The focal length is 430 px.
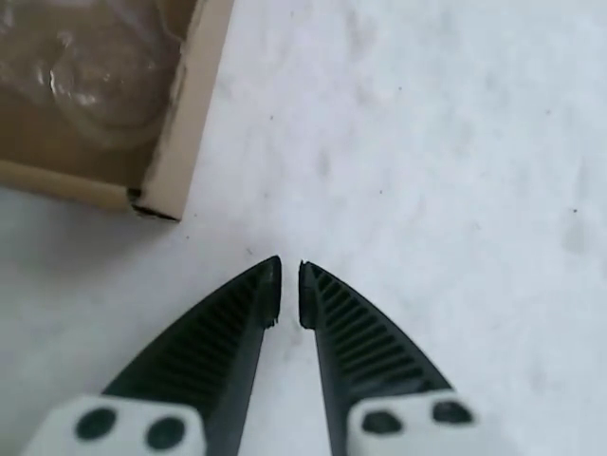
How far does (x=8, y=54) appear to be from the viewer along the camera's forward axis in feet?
0.470

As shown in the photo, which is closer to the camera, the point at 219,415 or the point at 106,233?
the point at 219,415

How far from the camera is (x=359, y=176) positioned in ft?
0.521

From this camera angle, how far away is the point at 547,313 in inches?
6.39

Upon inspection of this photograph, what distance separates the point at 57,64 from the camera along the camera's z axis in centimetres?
14.5

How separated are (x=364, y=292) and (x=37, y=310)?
11.2cm

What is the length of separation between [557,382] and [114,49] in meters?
0.200

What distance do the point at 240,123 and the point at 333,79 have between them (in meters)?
0.039

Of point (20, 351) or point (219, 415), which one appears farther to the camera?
point (20, 351)

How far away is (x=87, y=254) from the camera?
5.78 inches

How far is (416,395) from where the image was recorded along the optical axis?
0.273 ft

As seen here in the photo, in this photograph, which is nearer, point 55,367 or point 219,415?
point 219,415

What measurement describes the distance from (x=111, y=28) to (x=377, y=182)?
0.107 metres

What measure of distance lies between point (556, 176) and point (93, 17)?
17.9 cm

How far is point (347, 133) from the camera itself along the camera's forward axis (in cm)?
15.9

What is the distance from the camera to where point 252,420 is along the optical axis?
149 mm

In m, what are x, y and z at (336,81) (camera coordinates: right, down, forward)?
(0.009, -0.055, 0.161)

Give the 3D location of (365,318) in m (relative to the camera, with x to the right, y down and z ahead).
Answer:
(0.014, 0.023, 0.109)

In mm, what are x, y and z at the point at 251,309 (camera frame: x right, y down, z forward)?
(-16, 21, 114)

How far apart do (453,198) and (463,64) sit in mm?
52

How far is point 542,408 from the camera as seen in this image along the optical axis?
16.0cm
